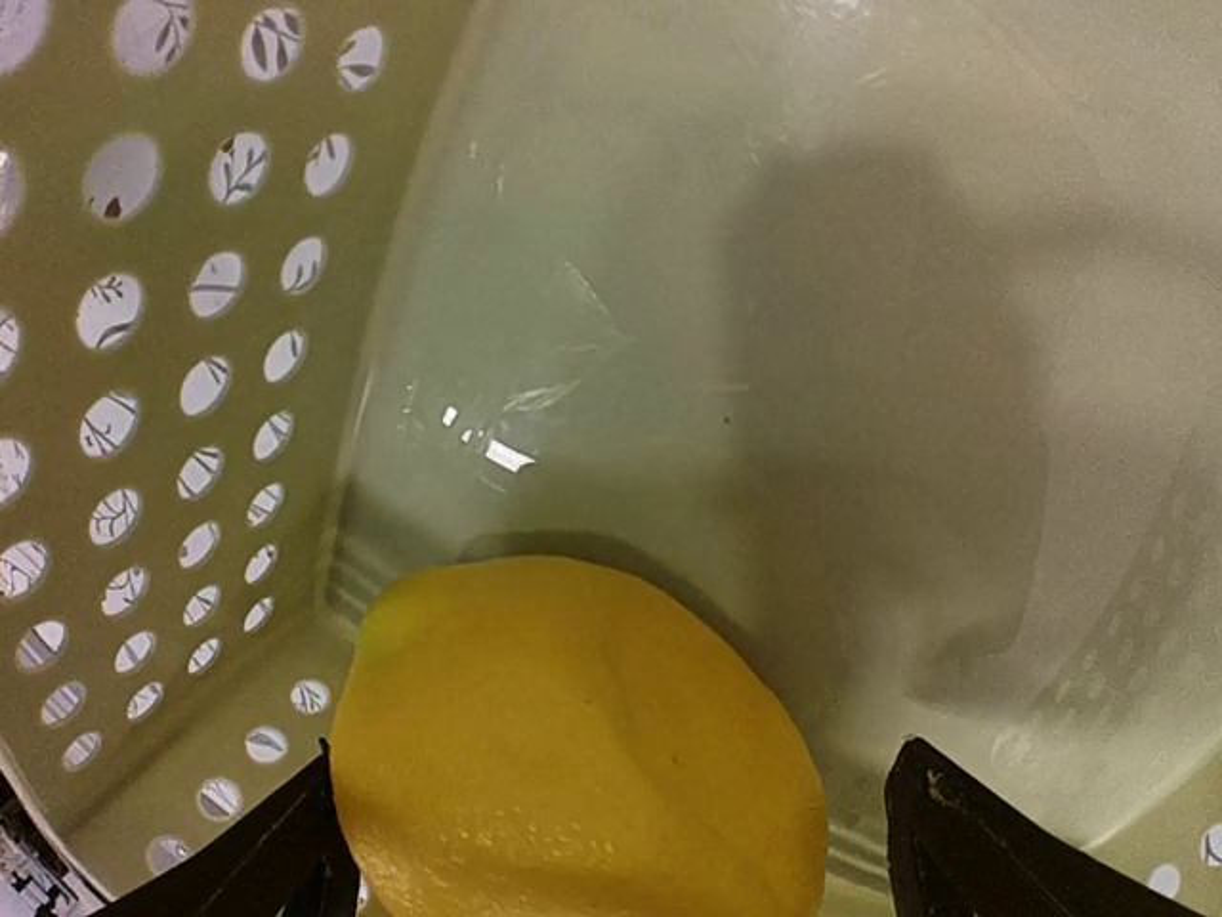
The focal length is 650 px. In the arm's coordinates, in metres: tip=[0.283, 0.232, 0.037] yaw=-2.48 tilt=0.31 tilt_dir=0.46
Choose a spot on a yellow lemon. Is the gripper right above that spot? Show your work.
Yellow lemon: pixel (594, 746)
Spot straight below the gripper: (663, 679)
Gap right in the picture ≈ 0.001 m
Gap up in the picture ≈ 0.023 m, after correcting for the viewing angle (in raw pixels, the point is below the landing spot)
Picture right, in the arm's axes = (cos(yaw), sin(yaw)) = (cos(-2.48), sin(-2.48)) = (-0.789, -0.614)
Picture up, in the arm's axes = (-sin(yaw), cos(yaw)) = (0.614, -0.789)
Move = gap right * picture right + gap up * picture up = 0.001 * (-0.789, -0.614) + 0.023 * (0.614, -0.789) = (0.013, -0.019) m
Goal = tip + move = (0.283, 0.232) + (0.013, -0.019) = (0.296, 0.213) m
Distance to move = sqrt(0.013^2 + (-0.019)^2) = 0.023 m
Lined up (within 0.02 m)? 0.023 >= 0.02, so no
